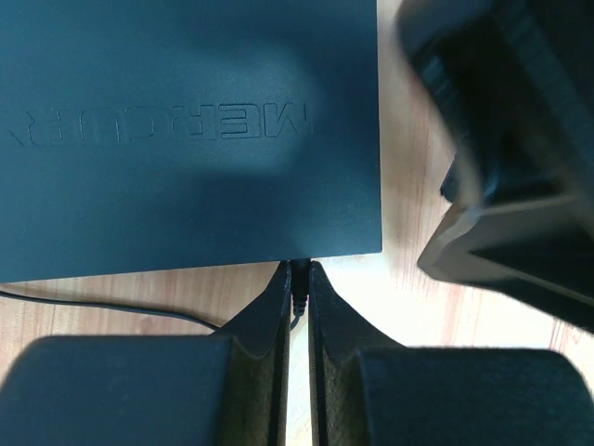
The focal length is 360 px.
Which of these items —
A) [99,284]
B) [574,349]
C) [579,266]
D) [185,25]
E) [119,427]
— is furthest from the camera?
[574,349]

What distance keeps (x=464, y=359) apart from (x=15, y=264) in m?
0.14

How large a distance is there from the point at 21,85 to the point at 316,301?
11.8 centimetres

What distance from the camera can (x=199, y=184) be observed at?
0.12 m

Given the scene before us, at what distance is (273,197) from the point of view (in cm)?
12.4

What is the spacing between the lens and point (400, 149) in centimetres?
15.6

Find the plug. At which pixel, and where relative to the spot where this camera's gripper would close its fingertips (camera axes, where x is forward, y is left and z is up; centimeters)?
(299, 282), offset (-1.5, 0.0, 0.0)

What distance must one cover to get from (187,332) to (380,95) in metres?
0.13

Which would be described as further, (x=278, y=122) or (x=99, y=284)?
(x=99, y=284)

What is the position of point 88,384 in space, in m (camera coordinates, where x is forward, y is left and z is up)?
(0.031, 0.019, -0.014)

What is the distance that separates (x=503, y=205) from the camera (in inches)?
2.47

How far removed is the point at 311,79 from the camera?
11.8 cm

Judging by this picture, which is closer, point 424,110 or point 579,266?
point 579,266

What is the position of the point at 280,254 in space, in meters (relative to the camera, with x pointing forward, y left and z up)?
(0.128, 0.008, -0.010)

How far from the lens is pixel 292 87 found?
0.389ft

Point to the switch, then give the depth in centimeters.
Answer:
(186, 130), 12.0 centimeters

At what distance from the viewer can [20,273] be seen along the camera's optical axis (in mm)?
122

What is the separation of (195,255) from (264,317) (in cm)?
4.4

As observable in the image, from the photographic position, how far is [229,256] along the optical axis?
0.13 metres
